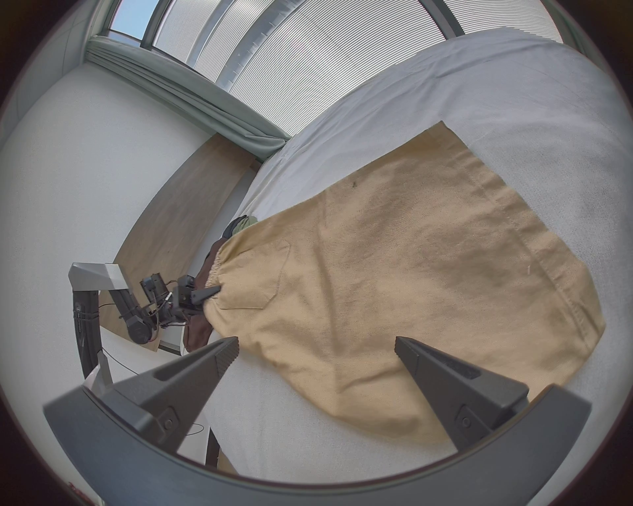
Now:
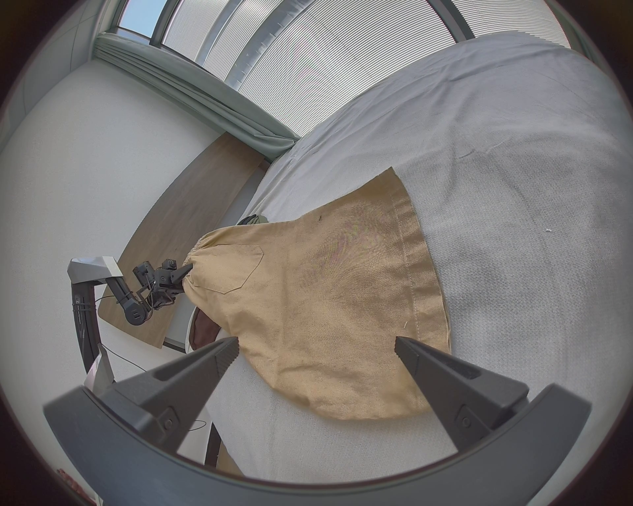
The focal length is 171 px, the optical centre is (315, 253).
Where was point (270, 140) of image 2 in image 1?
[261, 140]
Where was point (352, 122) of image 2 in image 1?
[341, 120]
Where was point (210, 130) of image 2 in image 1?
[201, 132]
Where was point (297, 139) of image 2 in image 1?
[288, 139]
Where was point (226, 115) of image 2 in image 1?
[217, 116]
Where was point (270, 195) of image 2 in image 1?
[261, 195]
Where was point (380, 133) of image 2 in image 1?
[366, 131]
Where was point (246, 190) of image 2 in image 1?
[238, 191]
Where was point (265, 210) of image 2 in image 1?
[256, 210]
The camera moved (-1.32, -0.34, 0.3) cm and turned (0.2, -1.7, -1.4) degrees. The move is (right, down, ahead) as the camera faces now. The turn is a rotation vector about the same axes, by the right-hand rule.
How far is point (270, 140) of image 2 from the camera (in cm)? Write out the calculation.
In image 1: (261, 140)
Lens distortion: too large to triangulate
Depth: about 107.8 cm
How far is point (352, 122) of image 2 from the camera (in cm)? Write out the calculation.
In image 1: (341, 120)
Lens distortion: too large to triangulate
Depth: about 48.3 cm
